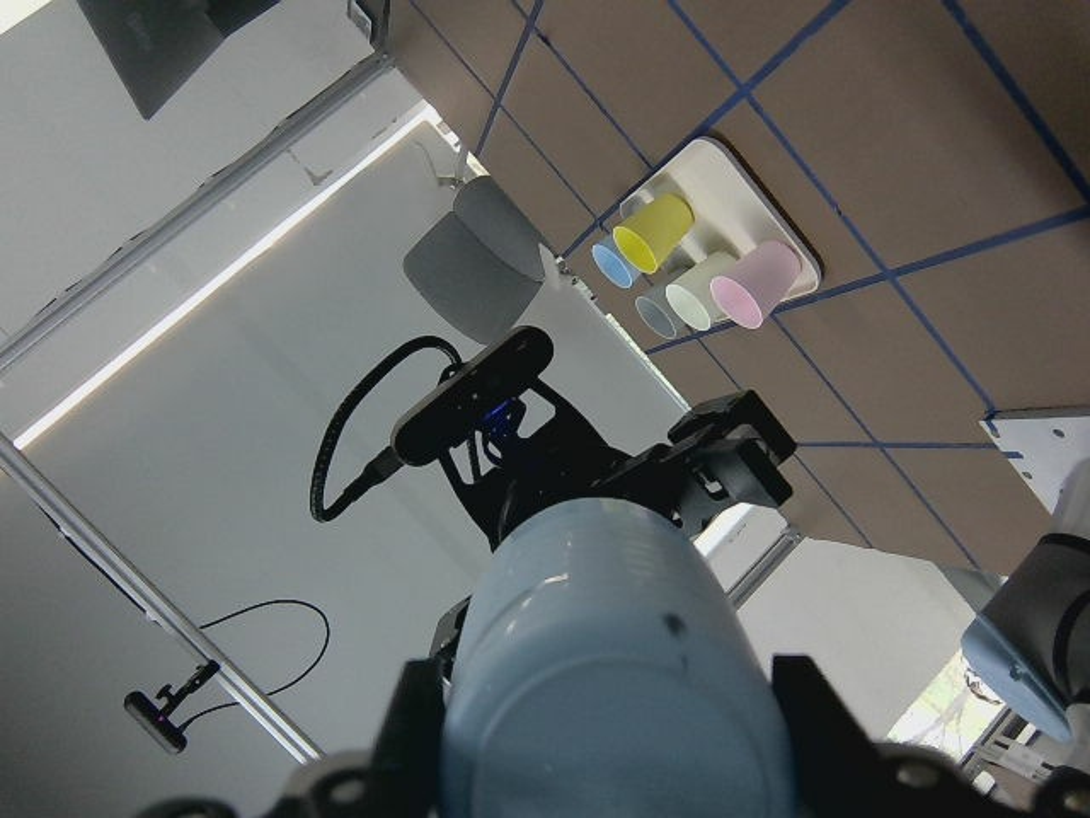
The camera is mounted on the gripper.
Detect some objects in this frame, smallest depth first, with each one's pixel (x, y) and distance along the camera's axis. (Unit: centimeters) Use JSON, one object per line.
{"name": "pink cup", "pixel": [762, 278], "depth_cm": 88.9}
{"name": "white tray", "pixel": [729, 207], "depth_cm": 94.0}
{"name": "yellow cup", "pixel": [653, 232], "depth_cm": 99.7}
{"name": "blue cup", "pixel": [607, 256], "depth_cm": 111.4}
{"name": "black monitor", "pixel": [154, 46], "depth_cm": 114.7}
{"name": "gray cup", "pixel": [653, 305], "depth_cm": 115.8}
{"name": "gray office chair", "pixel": [481, 264], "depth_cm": 251.4}

